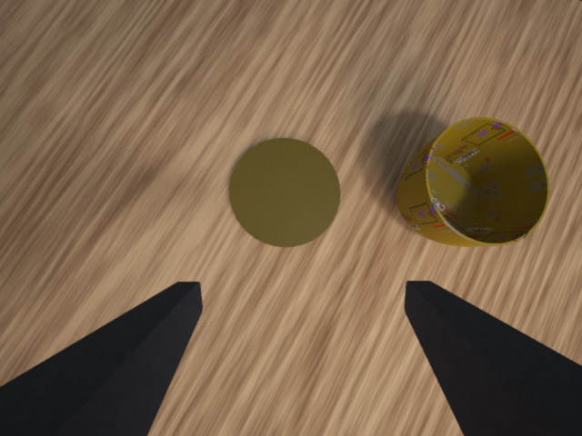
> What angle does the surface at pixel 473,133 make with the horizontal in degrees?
87
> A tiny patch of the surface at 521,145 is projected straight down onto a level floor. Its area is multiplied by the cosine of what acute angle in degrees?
90
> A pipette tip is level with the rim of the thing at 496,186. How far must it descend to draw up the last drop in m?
0.060
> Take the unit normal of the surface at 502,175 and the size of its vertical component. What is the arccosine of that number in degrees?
83
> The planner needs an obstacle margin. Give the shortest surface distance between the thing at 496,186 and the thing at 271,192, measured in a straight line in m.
0.048
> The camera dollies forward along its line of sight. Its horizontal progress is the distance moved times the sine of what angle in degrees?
10
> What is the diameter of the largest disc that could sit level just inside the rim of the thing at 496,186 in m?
0.087
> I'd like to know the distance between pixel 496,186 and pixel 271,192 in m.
0.187
